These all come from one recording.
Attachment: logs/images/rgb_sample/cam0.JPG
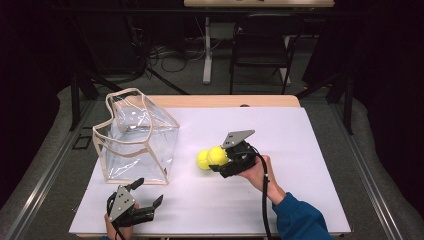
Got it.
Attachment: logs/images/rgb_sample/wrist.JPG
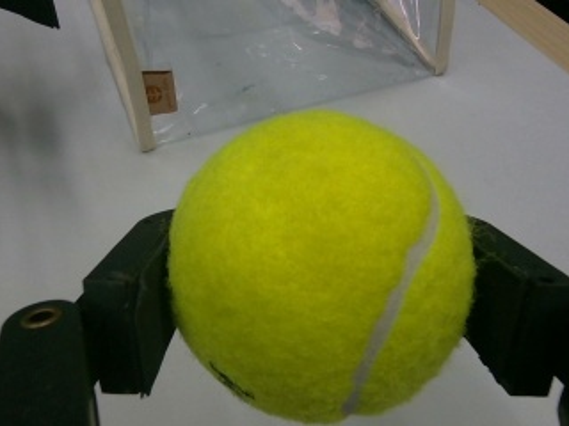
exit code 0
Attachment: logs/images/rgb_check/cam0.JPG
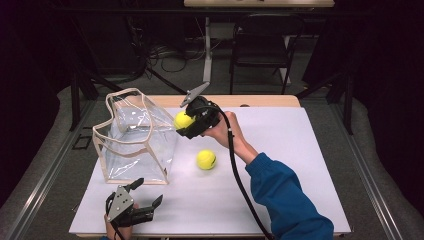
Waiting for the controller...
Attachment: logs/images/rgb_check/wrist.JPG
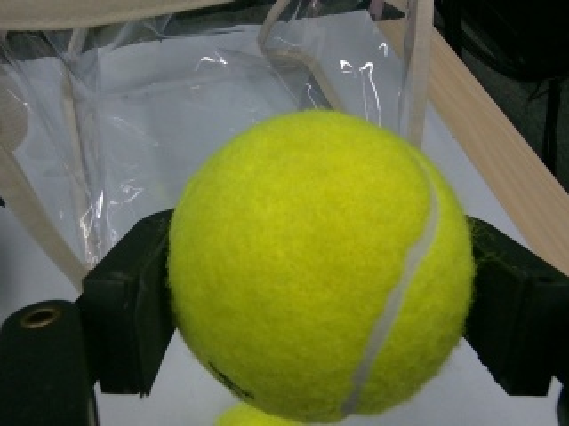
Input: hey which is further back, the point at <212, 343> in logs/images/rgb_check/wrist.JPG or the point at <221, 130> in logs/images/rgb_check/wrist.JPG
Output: The point at <221, 130> in logs/images/rgb_check/wrist.JPG
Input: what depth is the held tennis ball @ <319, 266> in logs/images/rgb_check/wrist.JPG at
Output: 4.9 cm
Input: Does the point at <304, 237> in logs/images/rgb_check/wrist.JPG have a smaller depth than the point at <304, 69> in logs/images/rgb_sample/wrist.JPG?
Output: Yes
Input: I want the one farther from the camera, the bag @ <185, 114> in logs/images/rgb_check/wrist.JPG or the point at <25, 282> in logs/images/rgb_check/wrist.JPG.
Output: The bag @ <185, 114> in logs/images/rgb_check/wrist.JPG
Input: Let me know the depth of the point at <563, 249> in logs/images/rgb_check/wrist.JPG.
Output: 35.9 cm
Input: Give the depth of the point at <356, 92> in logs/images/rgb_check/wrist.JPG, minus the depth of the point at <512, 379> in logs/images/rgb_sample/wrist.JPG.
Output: 32.5 cm
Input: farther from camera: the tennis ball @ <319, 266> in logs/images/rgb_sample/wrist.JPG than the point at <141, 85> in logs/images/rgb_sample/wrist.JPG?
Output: No
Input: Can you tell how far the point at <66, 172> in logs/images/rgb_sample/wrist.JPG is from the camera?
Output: 24.8 cm
